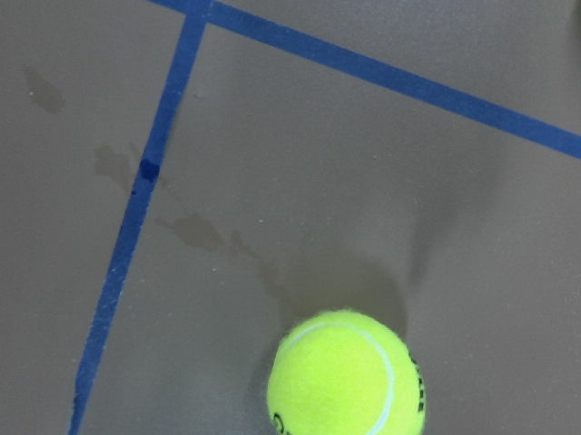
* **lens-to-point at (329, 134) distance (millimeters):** 201
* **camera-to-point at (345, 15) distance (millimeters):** 192
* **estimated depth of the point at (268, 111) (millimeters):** 200
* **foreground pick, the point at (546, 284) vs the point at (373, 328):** point at (373, 328)
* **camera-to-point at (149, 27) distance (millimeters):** 194
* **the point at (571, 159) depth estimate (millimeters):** 201
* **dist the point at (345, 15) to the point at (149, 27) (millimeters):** 91
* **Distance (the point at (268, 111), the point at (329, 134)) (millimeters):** 31
